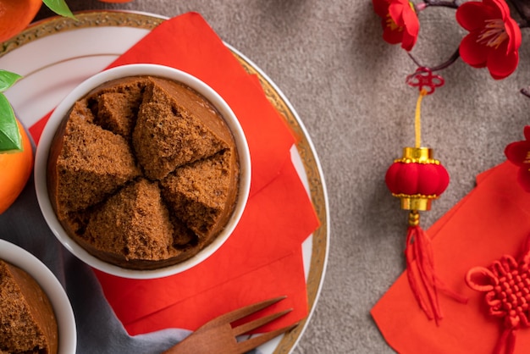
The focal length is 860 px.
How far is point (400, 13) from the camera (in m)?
0.422
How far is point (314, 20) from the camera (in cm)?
44.6
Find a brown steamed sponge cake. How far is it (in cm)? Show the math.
Pixel: (143, 173)
Edge pixels: (129, 78), (157, 266)
Apparent span = √((157 - 129)² + (266 - 78)²) = 190 px
Physical span ≈ 7.9 cm
Depth = focal length × physical span / apparent span = 860 × 7.9 / 190 = 35.8 cm
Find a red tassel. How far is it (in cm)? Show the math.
Pixel: (424, 271)
Edge pixels: (411, 212), (438, 323)
Apparent span = √((438 - 411)² + (323 - 212)²) = 114 px
Physical span ≈ 6.0 cm
Depth = focal length × physical span / apparent span = 860 × 6.0 / 114 = 45.3 cm
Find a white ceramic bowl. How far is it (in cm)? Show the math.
Pixel: (60, 117)
Edge pixels: (38, 198), (243, 134)
Apparent span = √((243 - 38)² + (198 - 134)²) = 215 px
Physical span ≈ 9.4 cm
Depth = focal length × physical span / apparent span = 860 × 9.4 / 215 = 37.6 cm
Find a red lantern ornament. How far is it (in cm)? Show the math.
Pixel: (418, 197)
Edge pixels: (416, 73), (428, 317)
Apparent span = √((428 - 416)² + (317 - 73)²) = 244 px
Physical span ≈ 12.4 cm
Depth = focal length × physical span / apparent span = 860 × 12.4 / 244 = 43.7 cm
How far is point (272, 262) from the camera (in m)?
0.423
